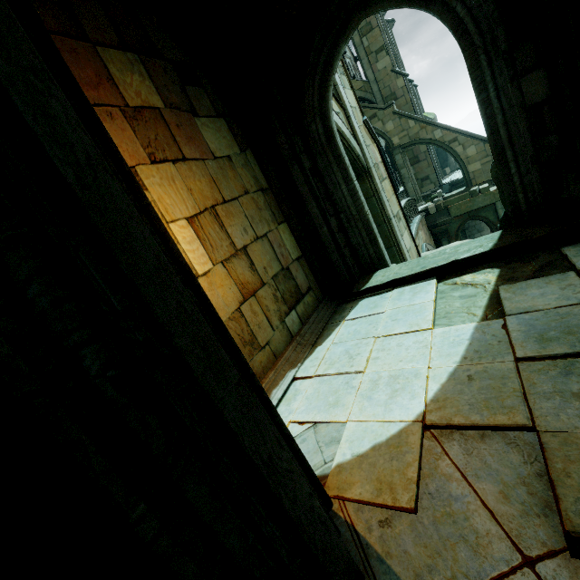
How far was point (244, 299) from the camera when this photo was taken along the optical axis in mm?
4453

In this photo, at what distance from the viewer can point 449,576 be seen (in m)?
1.71

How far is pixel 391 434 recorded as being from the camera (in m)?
2.73

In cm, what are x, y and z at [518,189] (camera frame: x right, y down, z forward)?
(390, -171, 494)

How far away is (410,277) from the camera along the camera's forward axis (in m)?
5.50

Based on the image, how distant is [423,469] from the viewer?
2.33 m

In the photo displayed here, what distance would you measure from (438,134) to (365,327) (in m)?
21.6

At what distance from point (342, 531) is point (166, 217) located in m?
3.73

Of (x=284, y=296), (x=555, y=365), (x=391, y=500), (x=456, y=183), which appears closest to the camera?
(x=391, y=500)

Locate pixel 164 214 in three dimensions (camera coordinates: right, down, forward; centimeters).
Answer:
(-160, -97, 371)

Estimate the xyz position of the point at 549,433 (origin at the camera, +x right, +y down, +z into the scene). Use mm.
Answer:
(1876, 1038, 2096)

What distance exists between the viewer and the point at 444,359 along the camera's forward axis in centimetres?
328

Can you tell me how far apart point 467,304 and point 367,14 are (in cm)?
518

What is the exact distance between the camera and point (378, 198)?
9547 millimetres

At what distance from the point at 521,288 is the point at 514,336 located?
3.32ft

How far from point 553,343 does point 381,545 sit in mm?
2370

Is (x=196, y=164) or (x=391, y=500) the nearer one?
(x=391, y=500)

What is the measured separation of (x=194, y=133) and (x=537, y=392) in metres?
5.27

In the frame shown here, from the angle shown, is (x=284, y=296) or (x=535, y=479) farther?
(x=284, y=296)

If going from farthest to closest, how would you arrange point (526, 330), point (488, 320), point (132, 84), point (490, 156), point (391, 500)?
point (490, 156)
point (132, 84)
point (488, 320)
point (526, 330)
point (391, 500)

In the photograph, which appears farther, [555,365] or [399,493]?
[555,365]

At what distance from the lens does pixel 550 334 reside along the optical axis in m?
2.86

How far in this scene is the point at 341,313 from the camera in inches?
231
